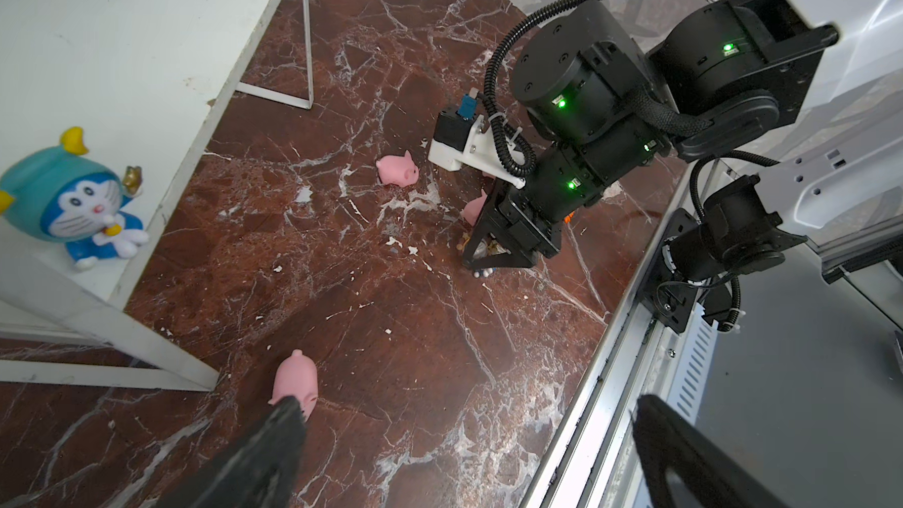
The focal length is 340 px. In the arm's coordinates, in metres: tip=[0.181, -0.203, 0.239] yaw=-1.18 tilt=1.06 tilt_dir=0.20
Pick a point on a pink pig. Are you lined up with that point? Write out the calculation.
Pink pig: at (295, 385)
Going straight down, the gripper lands at: (375, 442)
Error right in the picture ≈ -0.067 m
Error up in the picture ≈ 0.034 m
Picture right, in the arm's axes = (cos(yaw), sin(yaw)) = (cos(-1.18), sin(-1.18)) = (0.381, -0.925)
Picture up, in the arm's axes = (-sin(yaw), cos(yaw)) = (0.925, 0.381)
Move = error right × picture right + error up × picture up = -0.067 × (0.381, -0.925) + 0.034 × (0.925, 0.381) = (0.006, 0.075) m
Target = tip + move = (0.181, -0.203) + (0.006, 0.075) = (0.187, -0.128) m
Distance to move = √(0.006² + 0.075²) = 0.075 m
Lined up (within 0.02 m)? 0.075 ≥ 0.02, so no
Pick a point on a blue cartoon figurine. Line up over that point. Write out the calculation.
Blue cartoon figurine: at (75, 201)
Going straight down, the gripper lands at: (375, 442)
Error right in the picture ≈ -0.129 m
Error up in the picture ≈ 0.061 m
Picture right, in the arm's axes = (cos(yaw), sin(yaw)) = (cos(-1.18), sin(-1.18)) = (0.381, -0.925)
Picture up, in the arm's axes = (-sin(yaw), cos(yaw)) = (0.925, 0.381)
Move = error right × picture right + error up × picture up = -0.129 × (0.381, -0.925) + 0.061 × (0.925, 0.381) = (0.007, 0.143) m
Target = tip + move = (0.181, -0.203) + (0.007, 0.143) = (0.188, -0.060) m
Distance to move = √(0.007² + 0.143²) = 0.143 m
Lined up before moving (within 0.02 m)? 0.143 ≥ 0.02, so no
